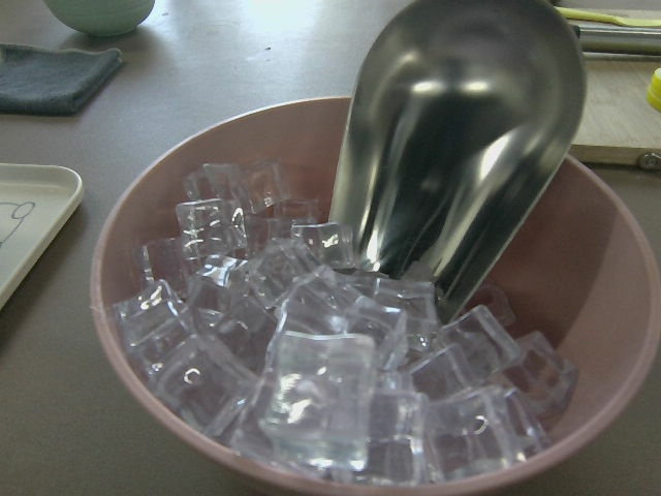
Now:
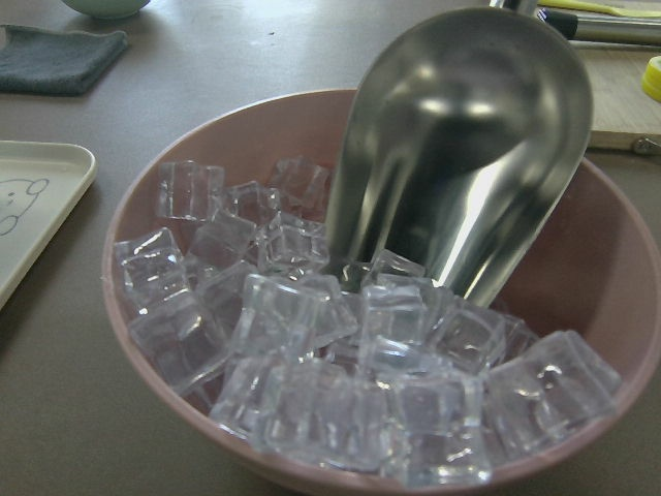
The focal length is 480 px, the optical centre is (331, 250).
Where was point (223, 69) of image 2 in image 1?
[218, 86]
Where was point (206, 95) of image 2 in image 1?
[199, 113]
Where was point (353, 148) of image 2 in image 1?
moved
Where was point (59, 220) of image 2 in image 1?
[42, 246]
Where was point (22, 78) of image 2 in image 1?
[13, 97]
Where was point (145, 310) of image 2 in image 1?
moved
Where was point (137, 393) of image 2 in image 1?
[114, 432]
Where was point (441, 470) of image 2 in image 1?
out of view
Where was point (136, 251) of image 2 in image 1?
moved
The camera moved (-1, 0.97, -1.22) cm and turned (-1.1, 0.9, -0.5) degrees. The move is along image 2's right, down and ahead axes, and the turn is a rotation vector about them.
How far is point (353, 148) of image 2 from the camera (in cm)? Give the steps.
Match in image 1: it moved, so can't triangulate
Depth by eye ≈ 21.7 cm
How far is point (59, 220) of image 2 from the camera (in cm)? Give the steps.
Match in image 1: (42, 246)
Lens distortion: small
With the camera's turn undone = (42, 246) rotated by (1.1, -0.9, 0.5) degrees = (32, 234)
Disparity in x = 32 − 59 = -27 px
Pixels from centre = 32 − 331 = -299 px
Depth = (focal length × move right − pixels from centre × move ahead) ÷ disparity = (480 × (-1) − (-299) × (-1.22)) ÷ (-27) = (-480 − 364.78) ÷ (-27) = -844.78 ÷ (-27) = 31.3 cm
